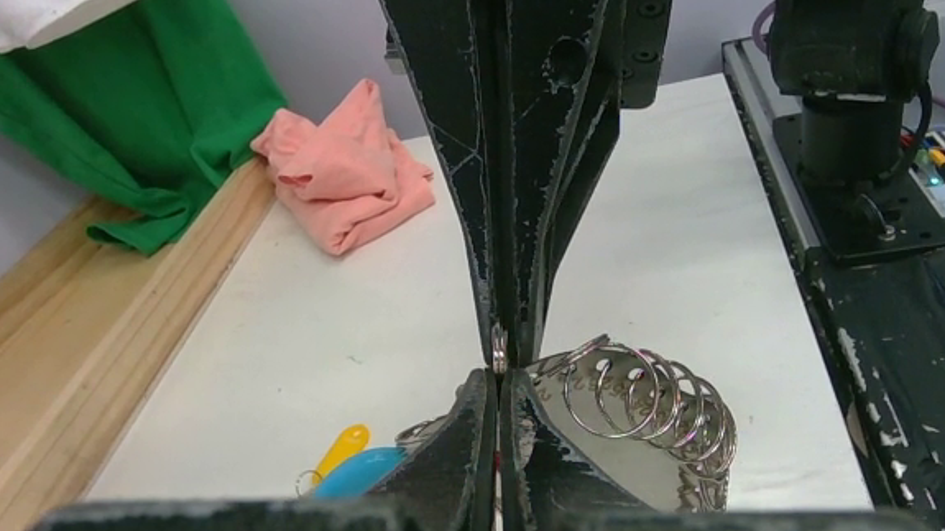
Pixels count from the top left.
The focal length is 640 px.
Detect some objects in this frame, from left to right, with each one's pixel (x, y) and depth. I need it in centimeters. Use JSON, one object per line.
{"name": "pink cloth", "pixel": [349, 180], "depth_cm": 57.6}
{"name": "yellow plastic utensil", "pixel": [352, 441], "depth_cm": 40.0}

